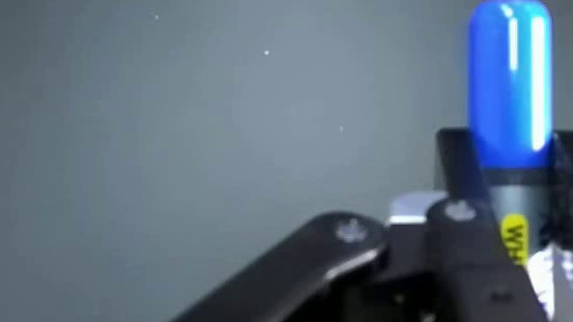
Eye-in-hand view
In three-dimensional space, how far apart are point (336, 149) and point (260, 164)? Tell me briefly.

A straight line from point (336, 149) to point (260, 164) would be 3.2 centimeters long.

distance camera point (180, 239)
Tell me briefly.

Point (180, 239) sits 31.4 centimeters from the camera.

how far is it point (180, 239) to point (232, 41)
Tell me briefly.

Going straight from point (180, 239) to point (232, 41) covers 8.7 centimeters.

